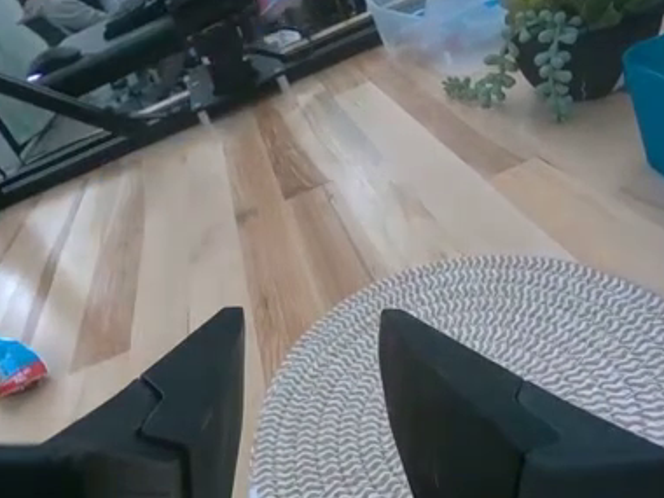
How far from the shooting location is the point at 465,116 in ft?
1.570

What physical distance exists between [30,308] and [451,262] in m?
0.346

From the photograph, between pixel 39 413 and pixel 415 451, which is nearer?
pixel 415 451

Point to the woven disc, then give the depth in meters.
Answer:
[519,350], 0.261 meters

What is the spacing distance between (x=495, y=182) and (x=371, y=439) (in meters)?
0.209

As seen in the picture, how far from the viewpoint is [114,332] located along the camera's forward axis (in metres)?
0.383

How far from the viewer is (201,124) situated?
2.270 feet

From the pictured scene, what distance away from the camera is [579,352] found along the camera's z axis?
25.2 centimetres

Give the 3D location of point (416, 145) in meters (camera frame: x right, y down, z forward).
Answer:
(0.066, -0.083, 0.465)

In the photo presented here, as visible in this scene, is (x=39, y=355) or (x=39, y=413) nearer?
(x=39, y=413)

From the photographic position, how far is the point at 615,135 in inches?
15.27

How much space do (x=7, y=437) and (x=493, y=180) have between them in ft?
1.146

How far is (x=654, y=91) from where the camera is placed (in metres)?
0.308

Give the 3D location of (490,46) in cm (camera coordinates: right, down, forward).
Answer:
(14.4, -18.8, 54.0)

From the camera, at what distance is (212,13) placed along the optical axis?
2.110 ft

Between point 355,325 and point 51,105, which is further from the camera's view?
point 51,105

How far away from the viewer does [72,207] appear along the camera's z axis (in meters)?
0.617

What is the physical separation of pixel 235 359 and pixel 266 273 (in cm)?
30.1
